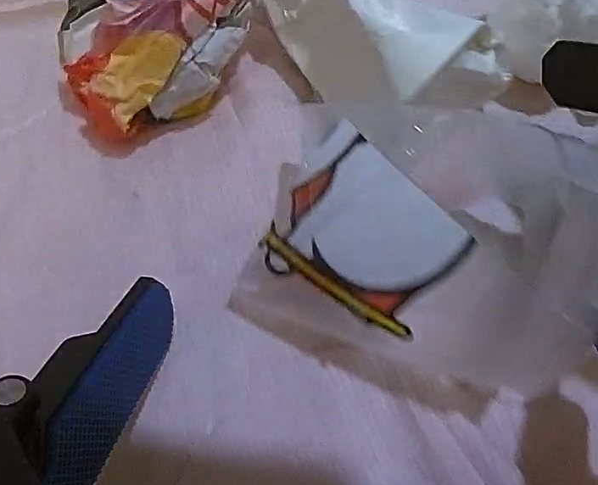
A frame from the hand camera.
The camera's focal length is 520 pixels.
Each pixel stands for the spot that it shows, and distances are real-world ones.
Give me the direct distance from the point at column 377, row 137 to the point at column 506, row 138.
2.7 centimetres.
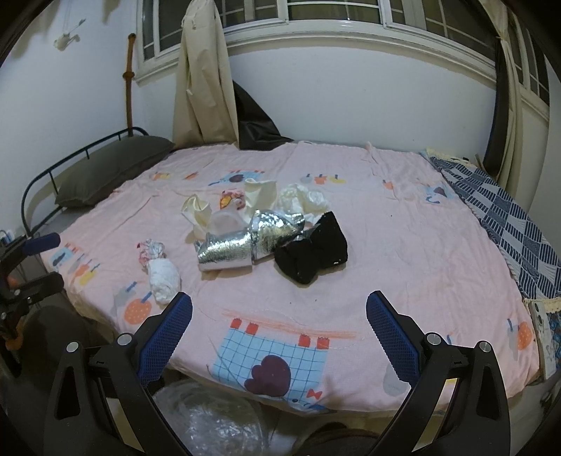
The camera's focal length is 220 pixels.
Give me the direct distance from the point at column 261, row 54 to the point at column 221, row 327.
104.7 centimetres.
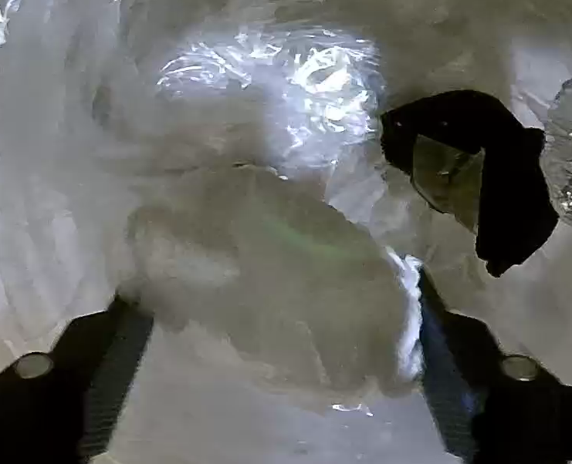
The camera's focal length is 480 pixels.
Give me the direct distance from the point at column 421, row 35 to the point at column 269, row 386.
19.9 centimetres.
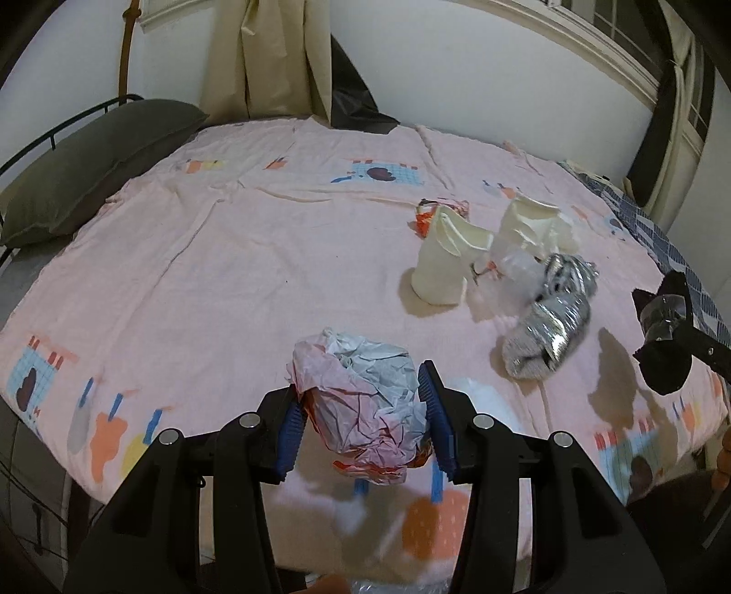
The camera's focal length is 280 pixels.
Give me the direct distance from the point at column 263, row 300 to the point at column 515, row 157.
75.6 centimetres.
